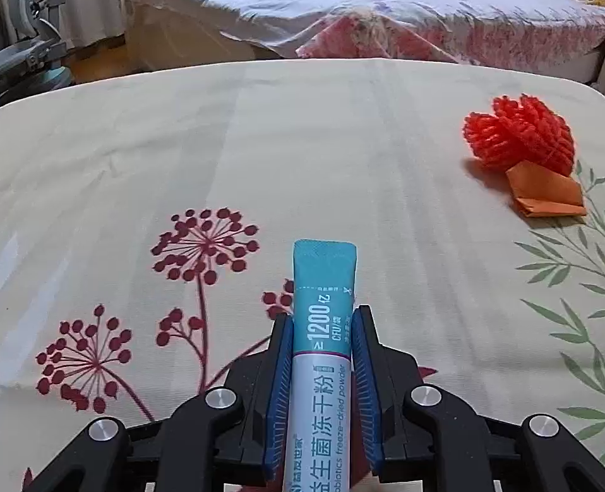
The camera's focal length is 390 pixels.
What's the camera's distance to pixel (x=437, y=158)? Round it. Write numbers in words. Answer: ten inches
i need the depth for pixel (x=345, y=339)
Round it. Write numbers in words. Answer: five inches
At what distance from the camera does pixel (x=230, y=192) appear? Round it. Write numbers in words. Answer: nine inches
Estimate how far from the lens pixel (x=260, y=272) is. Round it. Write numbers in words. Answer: seven inches
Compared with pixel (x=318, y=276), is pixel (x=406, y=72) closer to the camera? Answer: no
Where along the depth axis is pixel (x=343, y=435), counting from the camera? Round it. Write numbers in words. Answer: four inches
